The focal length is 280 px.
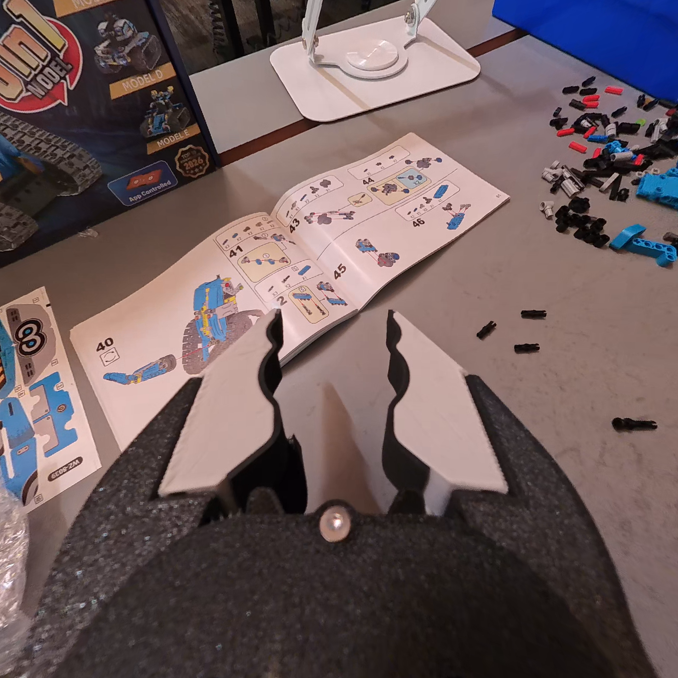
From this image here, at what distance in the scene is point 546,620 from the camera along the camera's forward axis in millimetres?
41

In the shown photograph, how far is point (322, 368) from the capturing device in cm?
20.6

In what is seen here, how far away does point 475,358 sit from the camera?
0.671ft

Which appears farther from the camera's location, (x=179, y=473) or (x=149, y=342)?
(x=149, y=342)

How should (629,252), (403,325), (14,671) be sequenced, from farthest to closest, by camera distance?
(629,252) → (14,671) → (403,325)

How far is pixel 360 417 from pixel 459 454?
127 mm

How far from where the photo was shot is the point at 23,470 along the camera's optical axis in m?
0.184

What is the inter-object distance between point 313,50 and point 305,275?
0.310m

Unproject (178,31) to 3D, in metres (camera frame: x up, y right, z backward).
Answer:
(1.909, -0.996, -1.777)

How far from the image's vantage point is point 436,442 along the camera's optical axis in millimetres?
71

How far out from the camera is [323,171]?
28.4cm

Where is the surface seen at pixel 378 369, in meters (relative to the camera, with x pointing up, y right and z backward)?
(-0.022, 0.029, -0.204)

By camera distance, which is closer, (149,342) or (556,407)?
(556,407)

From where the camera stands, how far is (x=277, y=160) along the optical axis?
0.292 m

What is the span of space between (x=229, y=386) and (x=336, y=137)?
317 millimetres

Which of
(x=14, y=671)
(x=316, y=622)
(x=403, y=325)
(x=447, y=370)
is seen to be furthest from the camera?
(x=14, y=671)

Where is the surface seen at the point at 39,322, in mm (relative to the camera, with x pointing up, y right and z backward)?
(13, -238, -226)

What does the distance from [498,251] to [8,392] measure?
39.1 cm

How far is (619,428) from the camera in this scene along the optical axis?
7.13 inches

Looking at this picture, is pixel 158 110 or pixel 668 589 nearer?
pixel 668 589

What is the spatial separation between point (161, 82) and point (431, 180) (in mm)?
230

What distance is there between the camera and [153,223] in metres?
0.264

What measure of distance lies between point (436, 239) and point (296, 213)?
0.122 m
